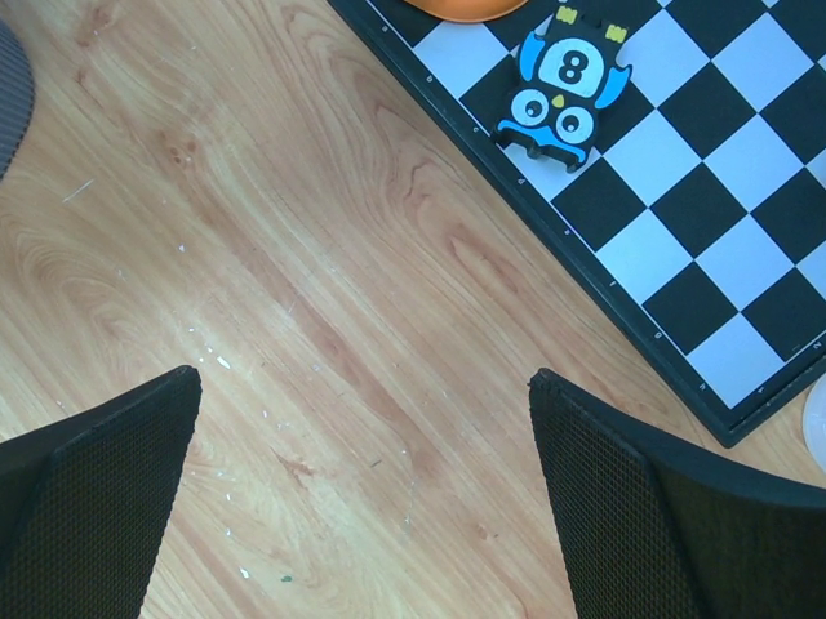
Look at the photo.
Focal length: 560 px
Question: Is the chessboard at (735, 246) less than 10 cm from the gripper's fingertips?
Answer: No.

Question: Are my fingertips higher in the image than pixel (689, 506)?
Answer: Yes.

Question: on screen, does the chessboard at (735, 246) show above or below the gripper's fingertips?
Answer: Above.

